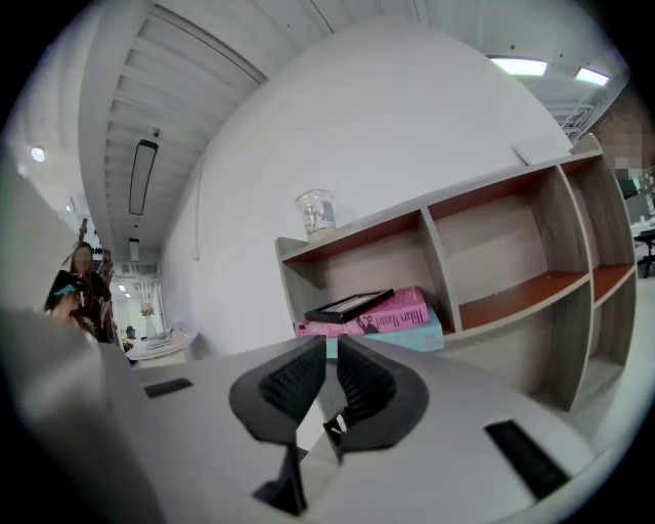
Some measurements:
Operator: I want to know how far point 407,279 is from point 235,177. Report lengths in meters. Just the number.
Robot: 0.939
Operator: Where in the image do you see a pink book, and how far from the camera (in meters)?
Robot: 400,308, 0.206m
